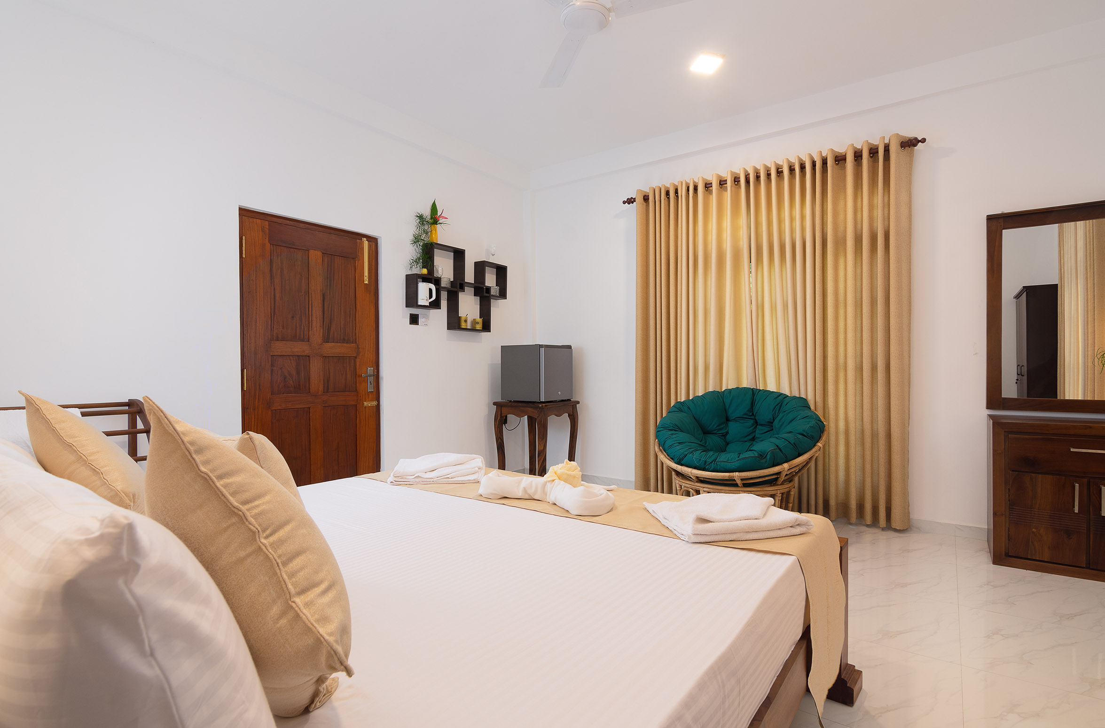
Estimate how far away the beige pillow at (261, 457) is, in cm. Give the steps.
Edges: (217, 436), (300, 500)
Actual span: about 23.1 cm
Span in pixels = sqrt((300 - 217)^2 + (500 - 436)^2) = 105 px
Focal length: about 550 px
Depth = focal length * actual span / span in pixels = 550 * 23.1 / 105 = 121.0 cm
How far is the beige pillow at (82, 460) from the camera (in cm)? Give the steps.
Edges: (20, 392), (144, 511)
Actual span: about 35.2 cm
Span in pixels = sqrt((144 - 20)^2 + (511 - 392)^2) = 172 px
Depth = focal length * actual span / span in pixels = 550 * 35.2 / 172 = 112.6 cm
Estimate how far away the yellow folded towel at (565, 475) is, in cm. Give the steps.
Edges: (543, 476), (581, 476)
Actual span: about 14.9 cm
Span in pixels = 581 - 543 = 38 px
Depth = focal length * actual span / span in pixels = 550 * 14.9 / 38 = 215.7 cm
